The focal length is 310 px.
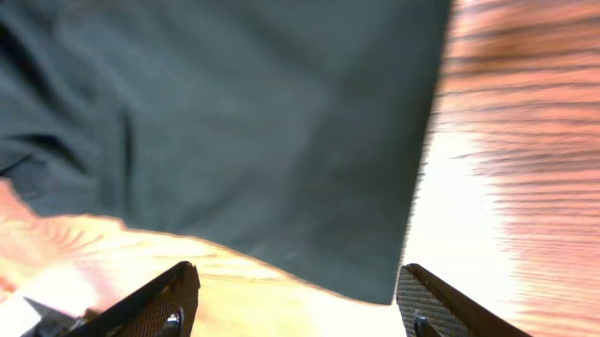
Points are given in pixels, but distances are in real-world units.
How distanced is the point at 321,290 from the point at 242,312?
113 mm

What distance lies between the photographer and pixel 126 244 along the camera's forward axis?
33.5 centimetres

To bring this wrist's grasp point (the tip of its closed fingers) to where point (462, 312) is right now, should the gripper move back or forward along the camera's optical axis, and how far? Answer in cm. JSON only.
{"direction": "back", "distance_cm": 3.3}

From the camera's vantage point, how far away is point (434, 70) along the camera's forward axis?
122 mm

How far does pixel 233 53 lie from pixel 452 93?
0.322 feet

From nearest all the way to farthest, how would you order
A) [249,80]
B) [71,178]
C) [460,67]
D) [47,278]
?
[460,67]
[249,80]
[71,178]
[47,278]

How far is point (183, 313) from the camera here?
0.276 feet

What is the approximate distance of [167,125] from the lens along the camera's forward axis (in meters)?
0.185

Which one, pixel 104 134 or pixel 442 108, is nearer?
pixel 442 108

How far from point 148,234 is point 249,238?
14.4 centimetres

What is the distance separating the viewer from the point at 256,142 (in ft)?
0.552

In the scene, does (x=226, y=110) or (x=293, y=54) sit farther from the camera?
(x=226, y=110)

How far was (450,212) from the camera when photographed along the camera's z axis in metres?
0.150

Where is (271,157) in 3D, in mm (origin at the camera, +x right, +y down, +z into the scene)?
(-15, -5, 171)

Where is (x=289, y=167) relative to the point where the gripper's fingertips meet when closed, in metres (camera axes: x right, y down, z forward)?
(-0.004, -0.035, 0.076)

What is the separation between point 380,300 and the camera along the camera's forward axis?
0.202 meters

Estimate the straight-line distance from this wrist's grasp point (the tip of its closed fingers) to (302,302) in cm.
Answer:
16.9

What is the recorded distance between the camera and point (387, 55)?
0.410ft

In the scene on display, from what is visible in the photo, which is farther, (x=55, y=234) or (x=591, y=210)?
(x=55, y=234)

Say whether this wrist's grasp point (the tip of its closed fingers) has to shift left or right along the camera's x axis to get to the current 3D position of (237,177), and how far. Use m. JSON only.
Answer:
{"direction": "left", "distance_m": 0.037}

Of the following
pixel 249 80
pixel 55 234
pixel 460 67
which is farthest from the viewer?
pixel 55 234

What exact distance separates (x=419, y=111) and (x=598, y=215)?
0.271 ft

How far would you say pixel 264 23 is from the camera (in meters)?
0.132

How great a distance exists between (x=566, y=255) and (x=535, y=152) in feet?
0.180

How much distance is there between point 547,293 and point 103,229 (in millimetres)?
394

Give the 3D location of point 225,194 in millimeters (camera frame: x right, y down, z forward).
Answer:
(-47, 18, 200)

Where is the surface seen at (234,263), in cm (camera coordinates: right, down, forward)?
(-5.3, 8.2, 25.9)
